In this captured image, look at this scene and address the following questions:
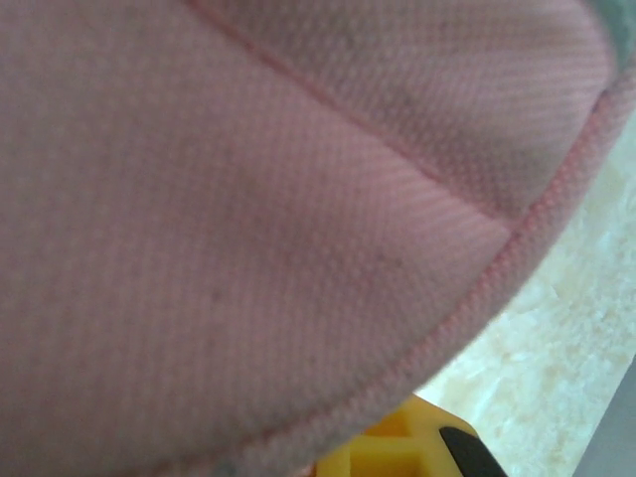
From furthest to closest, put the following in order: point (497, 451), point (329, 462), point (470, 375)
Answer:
point (497, 451), point (470, 375), point (329, 462)

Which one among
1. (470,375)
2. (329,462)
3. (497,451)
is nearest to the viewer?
(329,462)

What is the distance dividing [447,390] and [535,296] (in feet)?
0.34

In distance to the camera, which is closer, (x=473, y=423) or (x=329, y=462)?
(x=329, y=462)

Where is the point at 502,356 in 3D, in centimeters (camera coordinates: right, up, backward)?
(15.1, -9.1, -30.8)

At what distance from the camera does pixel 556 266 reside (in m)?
0.31

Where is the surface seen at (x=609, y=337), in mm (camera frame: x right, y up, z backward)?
(306, -98, -396)

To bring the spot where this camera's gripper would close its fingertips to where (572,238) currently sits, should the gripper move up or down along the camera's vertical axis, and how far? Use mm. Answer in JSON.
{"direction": "up", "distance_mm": 37}

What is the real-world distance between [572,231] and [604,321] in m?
0.14

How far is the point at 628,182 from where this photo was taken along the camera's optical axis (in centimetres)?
32.7

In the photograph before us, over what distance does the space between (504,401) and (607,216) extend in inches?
7.08

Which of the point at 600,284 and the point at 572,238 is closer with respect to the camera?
the point at 572,238

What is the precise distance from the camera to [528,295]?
0.30m

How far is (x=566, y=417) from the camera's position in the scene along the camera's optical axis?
0.40 metres

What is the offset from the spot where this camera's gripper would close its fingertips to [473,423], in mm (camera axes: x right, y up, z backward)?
(131, -113, -221)

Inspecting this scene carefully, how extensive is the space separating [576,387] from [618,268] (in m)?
0.13

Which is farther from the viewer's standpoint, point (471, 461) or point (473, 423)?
point (473, 423)

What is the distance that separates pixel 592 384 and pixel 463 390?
21.9 cm

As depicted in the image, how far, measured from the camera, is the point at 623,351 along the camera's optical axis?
16.68 inches

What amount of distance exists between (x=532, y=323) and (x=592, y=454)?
28.8 centimetres

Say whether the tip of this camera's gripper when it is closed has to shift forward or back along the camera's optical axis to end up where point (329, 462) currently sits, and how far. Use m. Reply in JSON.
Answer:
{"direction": "back", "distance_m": 0.039}

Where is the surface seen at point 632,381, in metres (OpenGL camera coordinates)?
(0.383, -0.166, -0.462)

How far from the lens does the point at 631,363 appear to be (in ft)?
1.46

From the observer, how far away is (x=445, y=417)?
0.07m

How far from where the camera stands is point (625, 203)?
0.34 meters

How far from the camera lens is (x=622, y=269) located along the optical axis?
1.206 feet

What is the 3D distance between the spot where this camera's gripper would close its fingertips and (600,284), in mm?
371
